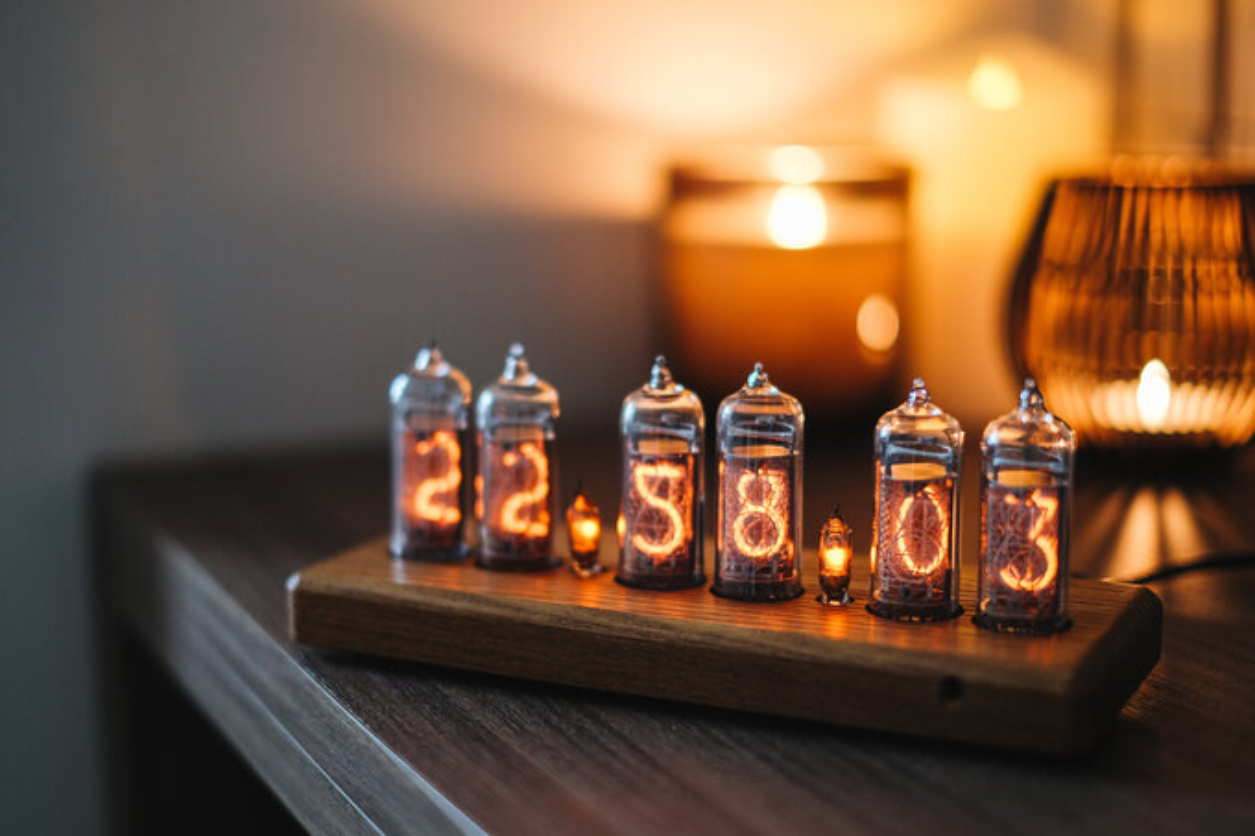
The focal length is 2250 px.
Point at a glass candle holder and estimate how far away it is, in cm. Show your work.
Pixel: (794, 253)
Endpoints: (693, 163), (892, 386)
Span in the image = sqrt((892 - 693)**2 + (386 - 163)**2) = 299 px
Actual span ~ 9.7 cm
Distance from the camera = focal length * actual span / span in the image = 2250 * 9.7 / 299 = 73.0 cm
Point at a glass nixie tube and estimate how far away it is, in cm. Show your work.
Pixel: (1025, 519)
Endpoints: (1021, 632), (1030, 379)
Span in the image = sqrt((1030 - 1021)**2 + (632 - 379)**2) = 253 px
Actual span ~ 5.3 cm
Distance from the camera = focal length * actual span / span in the image = 2250 * 5.3 / 253 = 47.1 cm
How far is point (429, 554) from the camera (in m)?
0.53
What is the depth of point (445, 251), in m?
0.73
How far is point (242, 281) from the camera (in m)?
0.70
